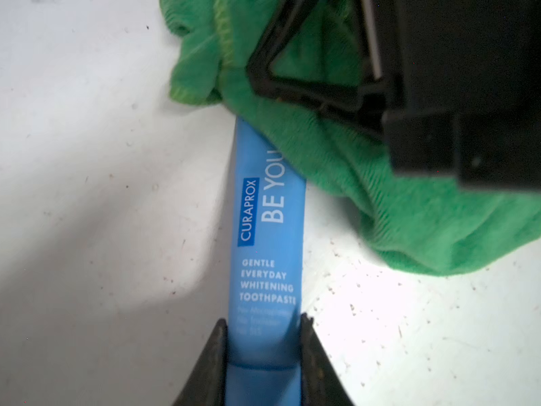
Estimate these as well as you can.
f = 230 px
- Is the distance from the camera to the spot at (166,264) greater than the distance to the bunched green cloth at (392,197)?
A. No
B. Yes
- B.
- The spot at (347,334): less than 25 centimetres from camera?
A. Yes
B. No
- A.
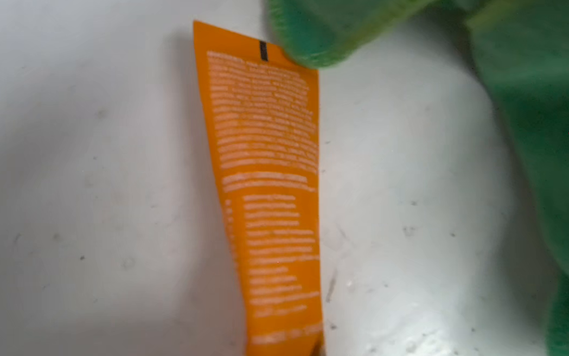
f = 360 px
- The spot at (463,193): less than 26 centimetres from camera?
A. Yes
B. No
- A.
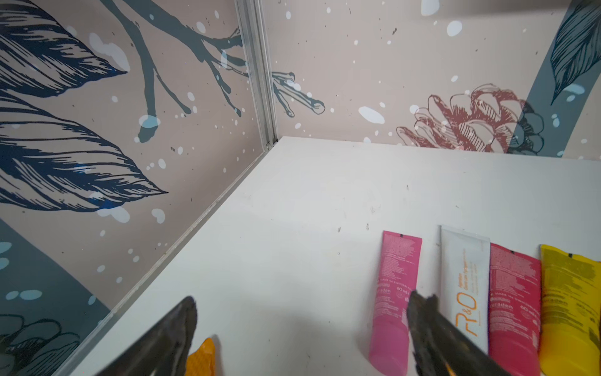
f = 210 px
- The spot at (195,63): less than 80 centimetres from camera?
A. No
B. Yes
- B.
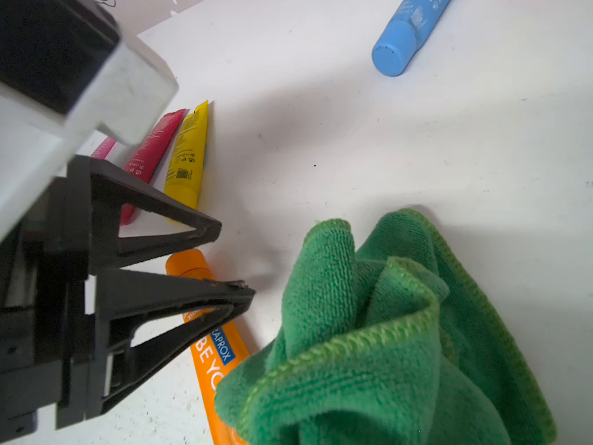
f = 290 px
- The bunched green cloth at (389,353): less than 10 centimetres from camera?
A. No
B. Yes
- B.
